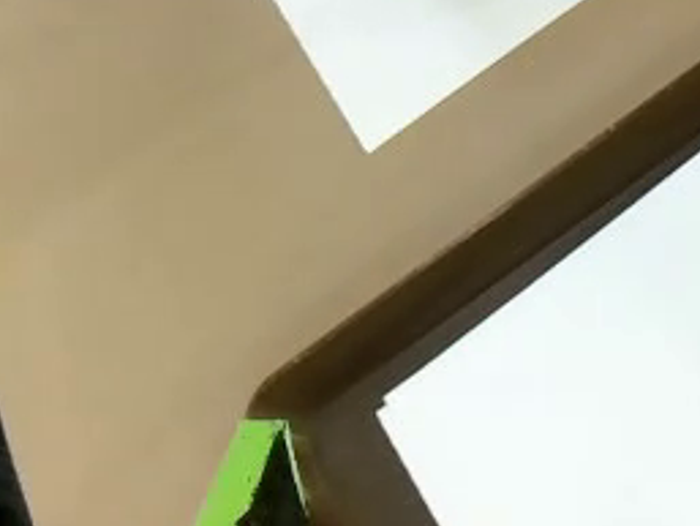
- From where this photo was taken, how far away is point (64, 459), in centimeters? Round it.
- 57 centimeters.
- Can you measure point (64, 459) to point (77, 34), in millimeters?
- 317 millimeters.
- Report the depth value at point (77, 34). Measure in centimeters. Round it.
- 71 centimeters.
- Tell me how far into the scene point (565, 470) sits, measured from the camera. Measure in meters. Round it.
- 0.42 meters.
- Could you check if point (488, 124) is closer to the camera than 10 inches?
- No.
